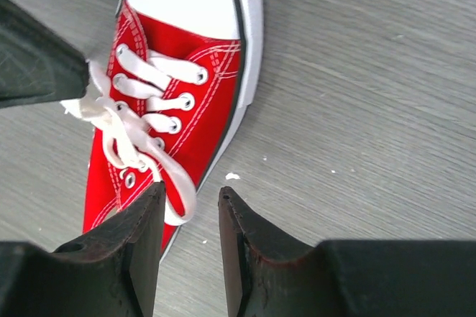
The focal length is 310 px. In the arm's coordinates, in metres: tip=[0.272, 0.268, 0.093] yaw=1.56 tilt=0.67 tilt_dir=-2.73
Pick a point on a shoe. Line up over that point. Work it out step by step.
Shoe: pixel (178, 79)
Where the gripper would land: (216, 159)
Error right in the picture ≈ -0.019 m
Error up in the picture ≈ 0.050 m
Picture right, in the arm's axes = (cos(yaw), sin(yaw)) = (cos(1.56), sin(1.56)) = (0.011, 1.000)
Picture up, in the arm's axes = (-sin(yaw), cos(yaw)) = (-1.000, 0.011)
Move = error right × picture right + error up × picture up = -0.019 × (0.011, 1.000) + 0.050 × (-1.000, 0.011) = (-0.050, -0.018) m
Goal = tip + move = (0.272, 0.268) + (-0.050, -0.018) = (0.222, 0.250) m
Distance to move = √((-0.050)² + (-0.018)²) = 0.053 m
Already lined up (within 0.02 m)? 0.053 ≥ 0.02, so no
